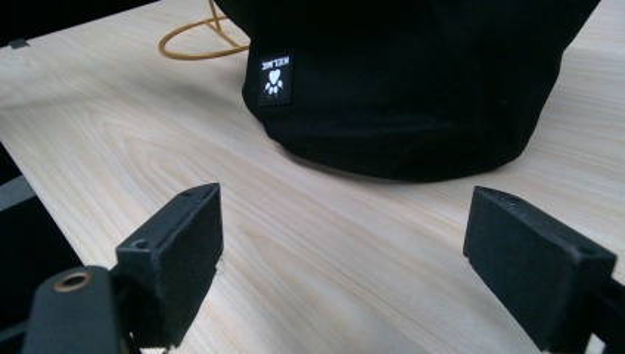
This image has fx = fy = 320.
How far from the spot at column 92, row 208 is the small label at pixel column 273, row 78?
Answer: Straight line: 13.9 centimeters.
Tell me which of the spot at column 481, row 42 and the spot at column 92, row 208 is more distant from the lens.
Answer: That would be the spot at column 92, row 208.
Give me the range from the camera to the spot at column 580, row 151.
Answer: Roughly 19.0 centimeters from the viewpoint.
What's the range from the camera to the small label at pixel column 273, row 78?
Answer: Estimated at 18.8 centimeters.
